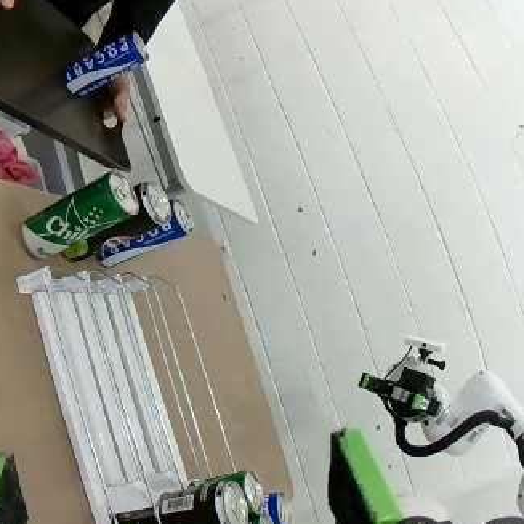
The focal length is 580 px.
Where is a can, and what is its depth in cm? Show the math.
Position in the image: (106, 201)
Endpoints: (68, 196), (88, 236)
Apparent size = sqrt((88 - 68)^2 + (236 - 196)^2) = 45 px
Physical size: about 4.7 cm
Depth = focal length * physical size / apparent size = 580 * 4.7 / 45 = 60.6 cm
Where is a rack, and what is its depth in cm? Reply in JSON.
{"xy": [109, 334], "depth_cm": 71.5}
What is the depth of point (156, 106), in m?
1.29
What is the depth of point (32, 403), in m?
0.55
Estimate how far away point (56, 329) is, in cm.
61.7
